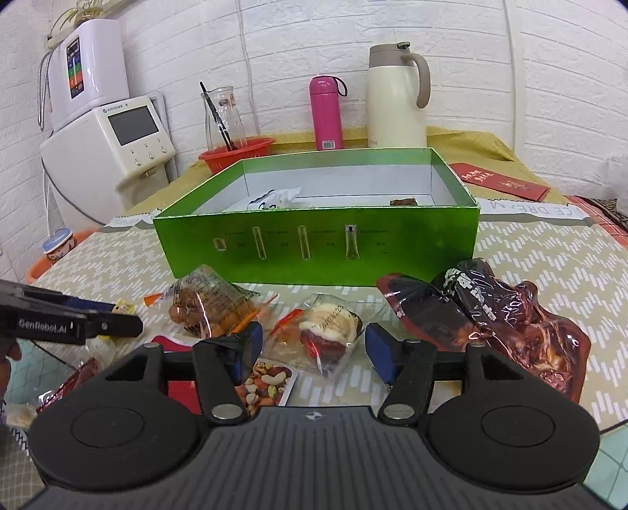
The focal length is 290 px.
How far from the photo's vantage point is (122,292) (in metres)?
0.270

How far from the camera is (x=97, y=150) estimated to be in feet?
1.855

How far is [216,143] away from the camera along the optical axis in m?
0.599

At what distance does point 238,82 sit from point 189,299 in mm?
682

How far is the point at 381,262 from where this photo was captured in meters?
0.217

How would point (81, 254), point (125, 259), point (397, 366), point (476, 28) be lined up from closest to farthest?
point (397, 366) → point (125, 259) → point (81, 254) → point (476, 28)

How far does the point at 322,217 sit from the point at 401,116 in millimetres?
434

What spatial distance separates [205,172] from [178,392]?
0.668m

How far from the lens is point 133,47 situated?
2.020 feet

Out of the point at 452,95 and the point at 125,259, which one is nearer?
the point at 125,259

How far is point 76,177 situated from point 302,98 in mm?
691

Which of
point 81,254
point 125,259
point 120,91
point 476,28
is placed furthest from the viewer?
point 120,91

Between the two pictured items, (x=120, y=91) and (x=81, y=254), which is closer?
(x=81, y=254)

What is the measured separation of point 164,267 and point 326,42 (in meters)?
0.615

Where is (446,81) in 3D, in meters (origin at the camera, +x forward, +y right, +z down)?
(0.550, 0.306, -0.410)

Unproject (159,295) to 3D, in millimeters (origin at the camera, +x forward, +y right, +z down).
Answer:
(256, -152, 39)

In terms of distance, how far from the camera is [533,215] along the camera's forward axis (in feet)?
0.977

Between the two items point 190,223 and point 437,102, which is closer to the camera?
point 190,223

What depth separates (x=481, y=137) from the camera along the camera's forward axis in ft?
1.884

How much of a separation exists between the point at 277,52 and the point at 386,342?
29.10 inches

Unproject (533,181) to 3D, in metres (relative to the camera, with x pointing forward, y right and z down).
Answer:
(0.420, 0.404, -0.139)

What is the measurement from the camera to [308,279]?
0.790 ft

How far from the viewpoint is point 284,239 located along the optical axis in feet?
0.733
